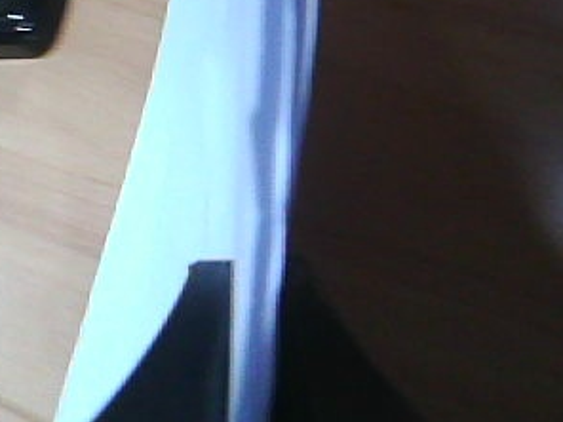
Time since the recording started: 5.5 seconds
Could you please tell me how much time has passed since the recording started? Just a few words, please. 5.5 seconds
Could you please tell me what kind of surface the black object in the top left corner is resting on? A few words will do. a light wooden surface
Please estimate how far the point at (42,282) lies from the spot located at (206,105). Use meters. 0.072
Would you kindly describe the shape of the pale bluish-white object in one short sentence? It is a long strip that runs from the top of the view down to the bottom.
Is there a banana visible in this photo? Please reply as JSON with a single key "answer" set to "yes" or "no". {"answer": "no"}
